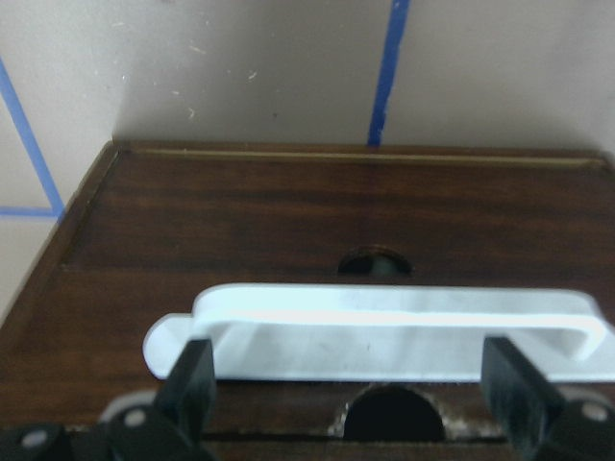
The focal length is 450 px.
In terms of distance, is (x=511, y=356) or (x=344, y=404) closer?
(x=511, y=356)

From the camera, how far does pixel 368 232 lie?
0.27 metres

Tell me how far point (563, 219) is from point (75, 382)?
0.28 m

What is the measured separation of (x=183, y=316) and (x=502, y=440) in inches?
5.80

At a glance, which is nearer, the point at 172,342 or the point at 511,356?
the point at 511,356

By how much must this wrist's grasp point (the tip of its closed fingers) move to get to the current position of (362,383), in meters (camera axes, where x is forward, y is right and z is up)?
(0.041, 0.010, -0.030)

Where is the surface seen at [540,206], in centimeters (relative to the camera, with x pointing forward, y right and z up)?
(29.0, 14.6, 1.4)

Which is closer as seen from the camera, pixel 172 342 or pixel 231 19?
pixel 172 342

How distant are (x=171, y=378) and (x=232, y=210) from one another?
6.46 inches

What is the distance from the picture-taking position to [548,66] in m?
0.28

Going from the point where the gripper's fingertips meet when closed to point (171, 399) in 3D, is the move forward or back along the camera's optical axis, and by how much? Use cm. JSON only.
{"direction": "back", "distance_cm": 5.1}

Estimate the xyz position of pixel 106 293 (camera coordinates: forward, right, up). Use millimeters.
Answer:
(222, -104, -32)

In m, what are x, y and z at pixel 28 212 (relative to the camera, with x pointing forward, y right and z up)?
(0.361, -0.232, 0.013)

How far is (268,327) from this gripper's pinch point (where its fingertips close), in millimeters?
51

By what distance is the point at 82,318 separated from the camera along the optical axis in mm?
211

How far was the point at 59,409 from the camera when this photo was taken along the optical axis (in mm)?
180

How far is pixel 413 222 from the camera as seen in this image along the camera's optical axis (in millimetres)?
274

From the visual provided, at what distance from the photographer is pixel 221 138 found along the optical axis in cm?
31.4

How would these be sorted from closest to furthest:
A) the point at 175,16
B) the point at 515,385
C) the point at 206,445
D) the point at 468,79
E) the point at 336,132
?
the point at 515,385 → the point at 206,445 → the point at 175,16 → the point at 468,79 → the point at 336,132

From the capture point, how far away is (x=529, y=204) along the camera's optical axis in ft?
0.96

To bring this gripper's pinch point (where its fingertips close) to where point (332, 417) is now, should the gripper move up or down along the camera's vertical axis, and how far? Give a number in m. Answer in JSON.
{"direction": "down", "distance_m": 0.040}

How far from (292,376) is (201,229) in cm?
10.4

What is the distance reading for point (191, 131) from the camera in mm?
309

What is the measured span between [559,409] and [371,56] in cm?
22.7

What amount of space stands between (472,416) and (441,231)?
111mm

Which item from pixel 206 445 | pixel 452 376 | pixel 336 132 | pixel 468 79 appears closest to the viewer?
pixel 206 445

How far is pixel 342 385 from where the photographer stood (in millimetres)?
201
